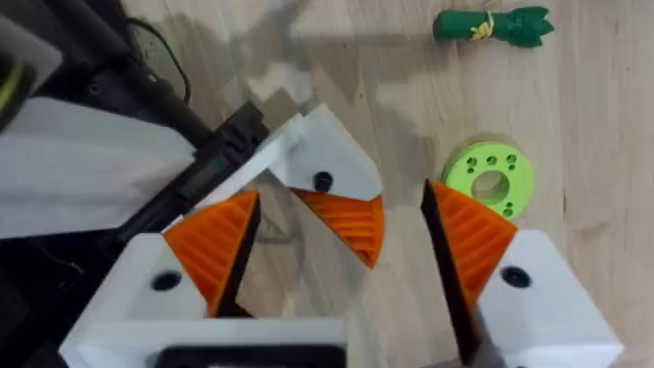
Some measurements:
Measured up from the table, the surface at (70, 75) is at 19.2 centimeters.
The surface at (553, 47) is 0.0 centimeters above the table.
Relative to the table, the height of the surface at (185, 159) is 19.9 centimeters.
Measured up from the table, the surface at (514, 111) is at 0.0 centimeters.
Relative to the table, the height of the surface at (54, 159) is 25.1 centimeters.
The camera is 37.1 centimeters above the table.
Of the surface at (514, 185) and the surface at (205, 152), the surface at (205, 152) is higher.
